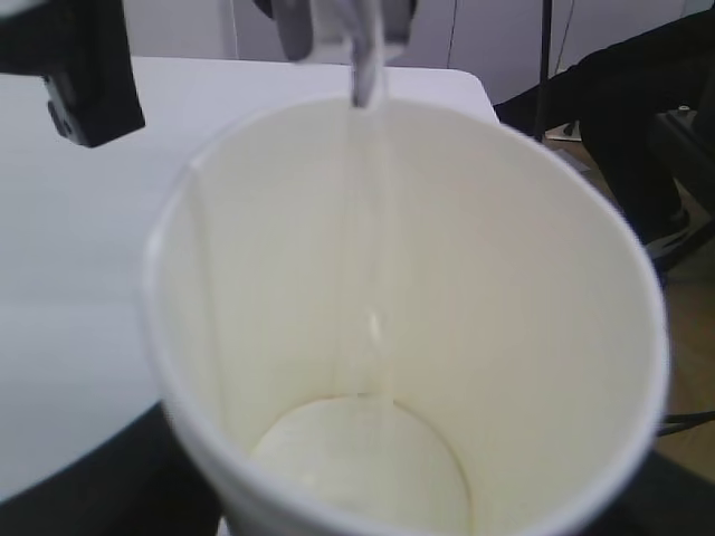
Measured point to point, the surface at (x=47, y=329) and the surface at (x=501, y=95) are 78.5in apart.
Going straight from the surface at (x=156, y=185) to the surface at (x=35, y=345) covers 5.4in.
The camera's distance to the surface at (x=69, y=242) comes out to 11.9in.
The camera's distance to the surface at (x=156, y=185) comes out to 13.9in.
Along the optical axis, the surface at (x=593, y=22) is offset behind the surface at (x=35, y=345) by 62.4in.
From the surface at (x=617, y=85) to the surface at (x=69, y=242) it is 49.0in.
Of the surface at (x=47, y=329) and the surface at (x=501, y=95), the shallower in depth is the surface at (x=47, y=329).
